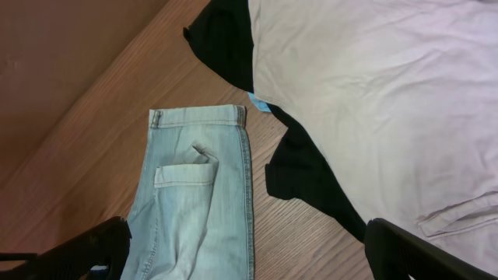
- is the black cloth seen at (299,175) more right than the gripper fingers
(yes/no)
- Yes.
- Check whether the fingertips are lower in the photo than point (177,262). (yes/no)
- No.
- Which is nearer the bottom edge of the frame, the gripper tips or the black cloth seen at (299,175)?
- The gripper tips.
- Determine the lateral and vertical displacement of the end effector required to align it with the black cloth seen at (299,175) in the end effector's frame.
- Right 71 mm, down 117 mm.
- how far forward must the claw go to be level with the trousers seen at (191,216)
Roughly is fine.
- 264 mm.
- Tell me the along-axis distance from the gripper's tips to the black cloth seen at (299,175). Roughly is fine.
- 222 mm.
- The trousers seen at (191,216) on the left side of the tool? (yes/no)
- Yes.
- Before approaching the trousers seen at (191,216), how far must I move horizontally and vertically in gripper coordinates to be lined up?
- Left 97 mm, down 227 mm.
